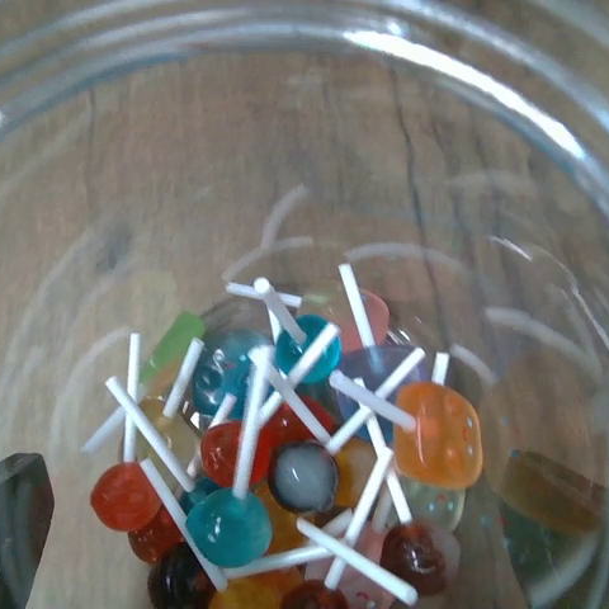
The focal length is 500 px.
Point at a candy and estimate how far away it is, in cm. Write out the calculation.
Pixel: (282, 471)
Edges: (299, 515), (311, 441)
Size in the image = √((311 − 299)² + (515 − 441)²) = 75 px
Physical size ≈ 1.5 cm
Depth = focal length × physical size ÷ size in the image = 500 × 1.5 ÷ 75 = 10.0 cm
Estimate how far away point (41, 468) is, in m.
0.094
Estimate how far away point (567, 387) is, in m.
0.121
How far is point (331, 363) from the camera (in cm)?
10.9
